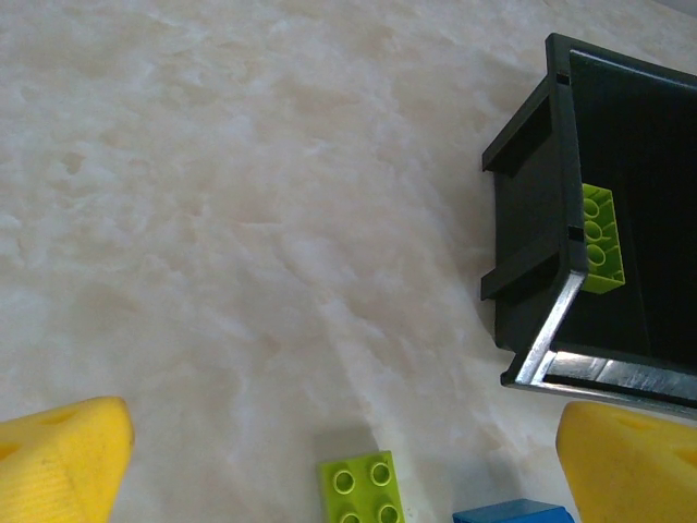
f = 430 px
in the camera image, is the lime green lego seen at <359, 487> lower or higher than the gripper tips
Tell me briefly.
In the camera image, the lime green lego seen at <359, 487> appears lower than the gripper tips.
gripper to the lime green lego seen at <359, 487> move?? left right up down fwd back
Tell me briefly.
0.3 in to the right, 3.5 in down and 2.0 in forward.
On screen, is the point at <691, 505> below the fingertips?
Yes.
